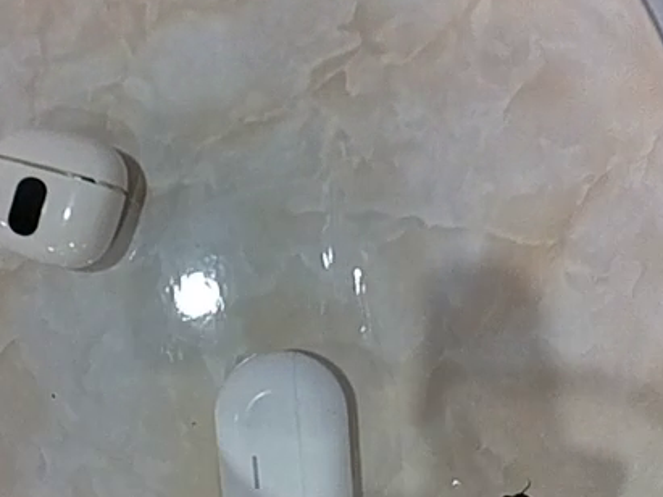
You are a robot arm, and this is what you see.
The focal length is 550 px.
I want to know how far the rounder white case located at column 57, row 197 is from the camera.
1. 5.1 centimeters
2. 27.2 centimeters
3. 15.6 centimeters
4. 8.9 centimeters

3. 15.6 centimeters

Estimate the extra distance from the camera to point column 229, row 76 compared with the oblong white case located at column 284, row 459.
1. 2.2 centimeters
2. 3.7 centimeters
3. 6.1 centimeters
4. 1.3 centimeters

2. 3.7 centimeters

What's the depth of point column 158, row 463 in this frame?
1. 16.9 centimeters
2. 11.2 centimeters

1. 16.9 centimeters

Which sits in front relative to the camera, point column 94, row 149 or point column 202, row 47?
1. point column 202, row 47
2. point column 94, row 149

2. point column 94, row 149

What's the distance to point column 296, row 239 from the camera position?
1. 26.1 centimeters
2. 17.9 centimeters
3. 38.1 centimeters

2. 17.9 centimeters

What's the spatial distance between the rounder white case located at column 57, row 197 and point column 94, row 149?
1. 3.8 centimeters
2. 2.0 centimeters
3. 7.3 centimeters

2. 2.0 centimeters

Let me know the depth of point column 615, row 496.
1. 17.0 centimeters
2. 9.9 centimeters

1. 17.0 centimeters

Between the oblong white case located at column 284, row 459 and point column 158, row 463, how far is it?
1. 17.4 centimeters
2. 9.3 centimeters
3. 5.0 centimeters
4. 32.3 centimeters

3. 5.0 centimeters

